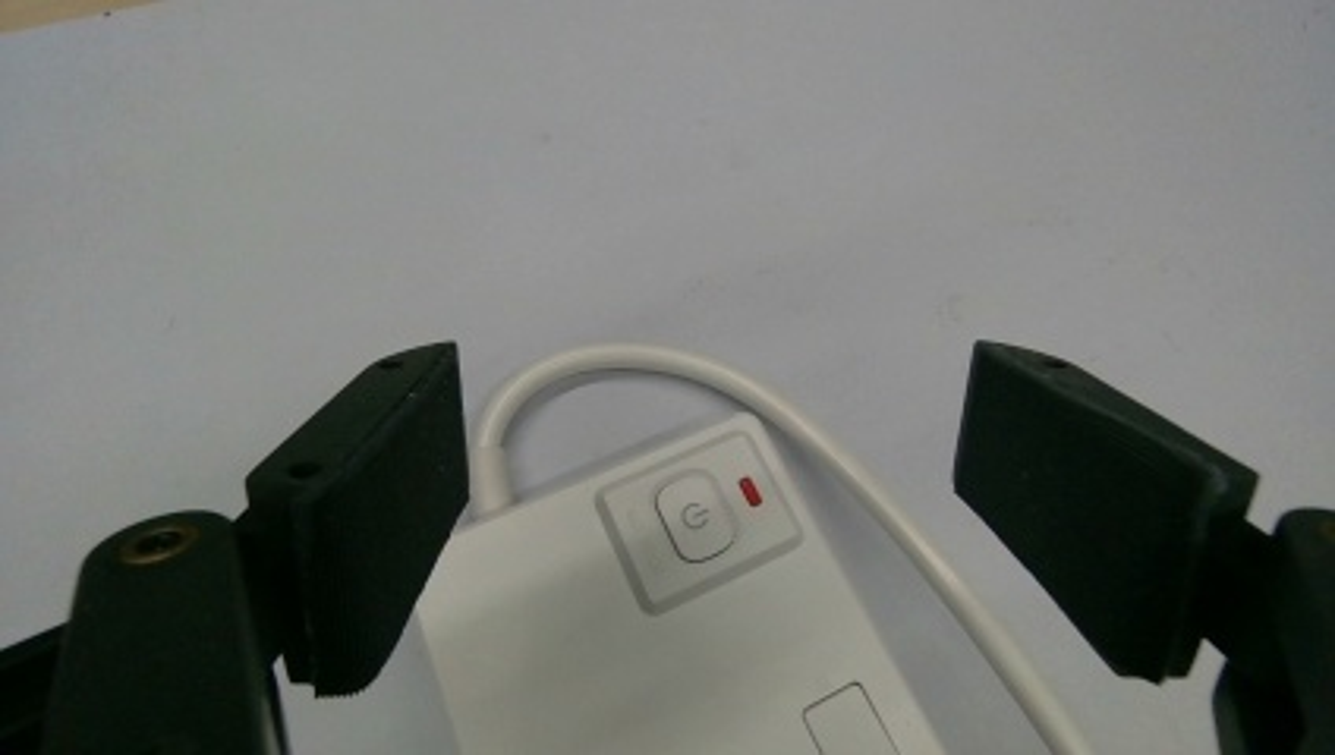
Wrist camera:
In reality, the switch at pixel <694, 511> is 0.013 m wide.
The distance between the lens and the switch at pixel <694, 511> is 0.148 m.
